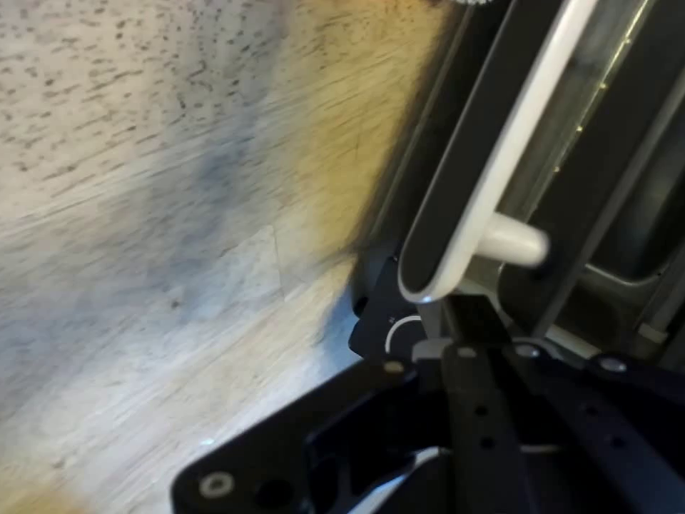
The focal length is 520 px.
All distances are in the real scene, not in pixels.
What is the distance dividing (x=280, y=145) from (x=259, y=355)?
130mm

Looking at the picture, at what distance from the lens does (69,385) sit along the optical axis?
20.8 centimetres

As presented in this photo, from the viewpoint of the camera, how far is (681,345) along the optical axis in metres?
0.26

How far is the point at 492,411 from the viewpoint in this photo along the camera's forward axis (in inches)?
3.74

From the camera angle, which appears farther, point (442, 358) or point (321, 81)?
point (321, 81)

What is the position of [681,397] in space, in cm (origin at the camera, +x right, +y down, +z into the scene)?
(6.9, 2.9, 10.3)

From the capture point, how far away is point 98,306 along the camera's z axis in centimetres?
19.9

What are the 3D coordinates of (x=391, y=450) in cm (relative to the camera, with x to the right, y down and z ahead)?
(1.1, 4.5, 12.2)

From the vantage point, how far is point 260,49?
19.6cm

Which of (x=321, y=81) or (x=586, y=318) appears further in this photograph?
(x=586, y=318)

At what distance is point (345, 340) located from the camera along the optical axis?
1.286 feet

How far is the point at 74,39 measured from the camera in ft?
0.48

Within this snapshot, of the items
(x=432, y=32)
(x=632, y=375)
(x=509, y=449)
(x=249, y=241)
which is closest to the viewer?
(x=509, y=449)

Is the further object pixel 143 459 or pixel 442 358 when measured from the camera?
pixel 143 459

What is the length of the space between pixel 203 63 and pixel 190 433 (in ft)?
0.65

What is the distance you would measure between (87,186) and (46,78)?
0.04m

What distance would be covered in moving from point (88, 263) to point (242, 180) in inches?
2.69

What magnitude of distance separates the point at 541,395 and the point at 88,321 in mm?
165

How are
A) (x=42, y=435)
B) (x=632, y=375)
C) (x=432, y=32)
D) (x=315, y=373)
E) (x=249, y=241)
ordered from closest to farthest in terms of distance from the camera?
(x=632, y=375), (x=42, y=435), (x=249, y=241), (x=432, y=32), (x=315, y=373)

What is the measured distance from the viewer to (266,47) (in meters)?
0.20

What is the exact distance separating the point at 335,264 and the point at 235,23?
0.16 metres

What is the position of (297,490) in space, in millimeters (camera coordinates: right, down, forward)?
(-7, 39, 87)

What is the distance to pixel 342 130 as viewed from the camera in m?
0.26
